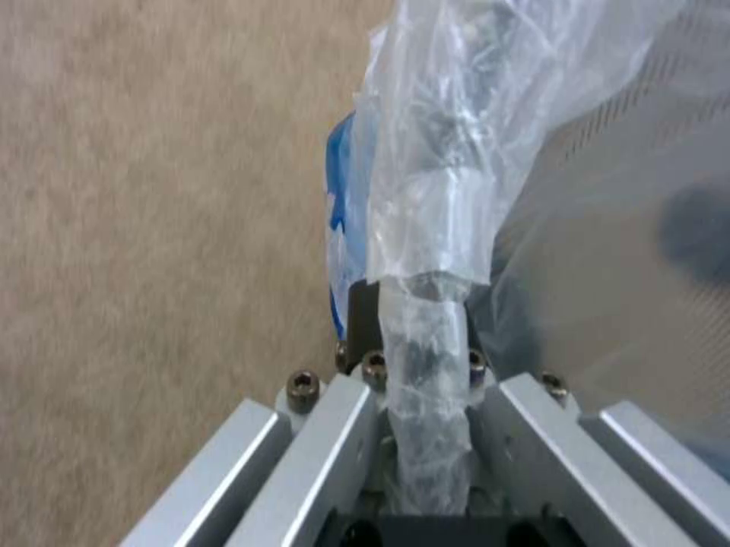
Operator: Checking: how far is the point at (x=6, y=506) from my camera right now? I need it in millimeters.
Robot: ~280 mm.
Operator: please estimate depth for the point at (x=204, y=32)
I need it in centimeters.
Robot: ~39.6 cm.
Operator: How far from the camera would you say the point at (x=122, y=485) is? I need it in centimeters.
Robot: ~30.3 cm.
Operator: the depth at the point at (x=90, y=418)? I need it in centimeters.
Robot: ~30.5 cm.
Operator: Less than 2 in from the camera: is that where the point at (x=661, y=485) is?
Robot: No.
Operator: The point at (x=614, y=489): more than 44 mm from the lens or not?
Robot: Yes.
